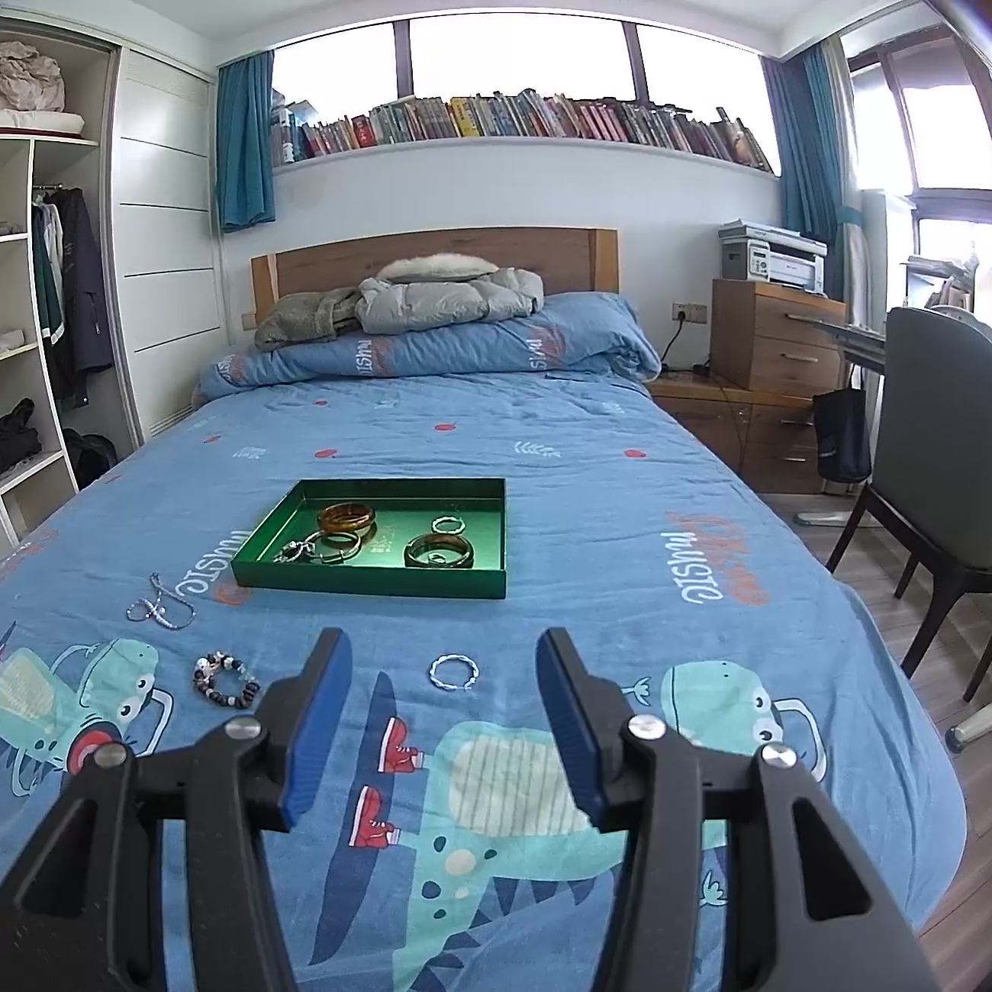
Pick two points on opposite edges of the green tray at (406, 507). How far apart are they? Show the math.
True span ≈ 30.8 cm
Edge pixels: (248, 538), (504, 538)
Span in pixels = 504 − 248 = 256 px
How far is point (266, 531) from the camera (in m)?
0.55
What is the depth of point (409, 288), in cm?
141.0
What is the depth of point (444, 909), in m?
0.20
